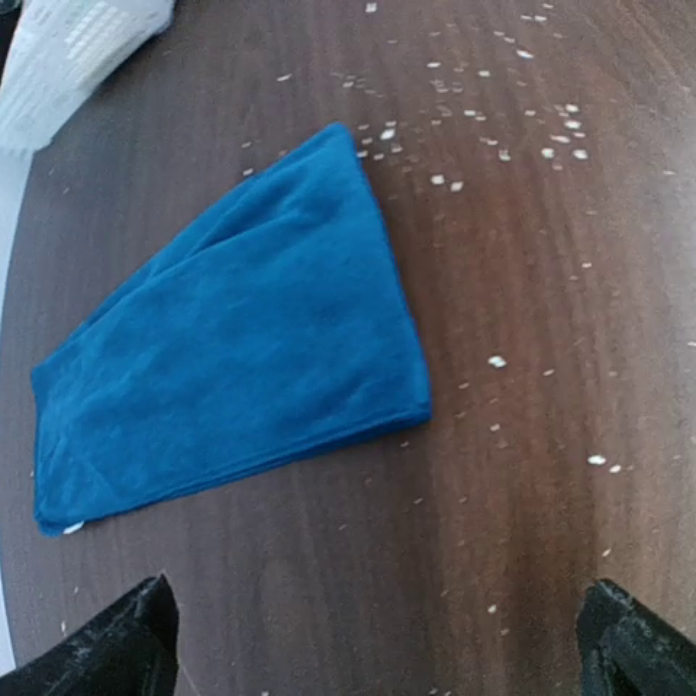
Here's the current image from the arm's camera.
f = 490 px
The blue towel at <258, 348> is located 14.9 centimeters from the end effector's fingertips.
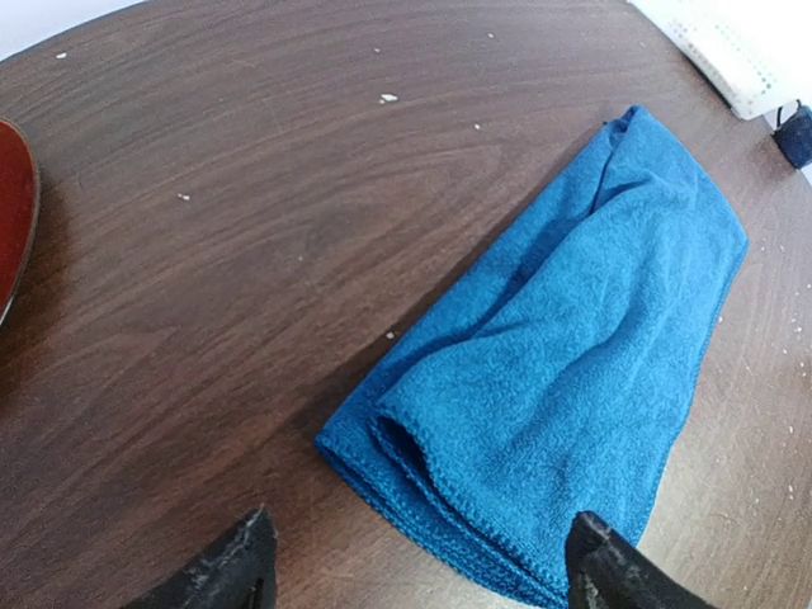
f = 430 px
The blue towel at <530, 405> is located 9.1 centimeters from the end effector's fingertips.
